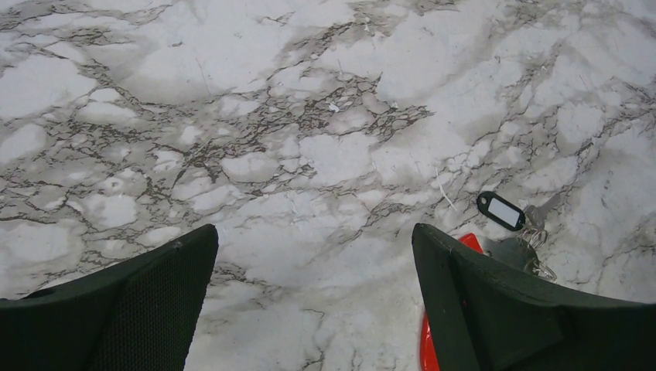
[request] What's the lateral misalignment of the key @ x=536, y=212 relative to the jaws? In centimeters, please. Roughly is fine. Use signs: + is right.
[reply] 20
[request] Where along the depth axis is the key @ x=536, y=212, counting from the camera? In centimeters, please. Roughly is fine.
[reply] 30
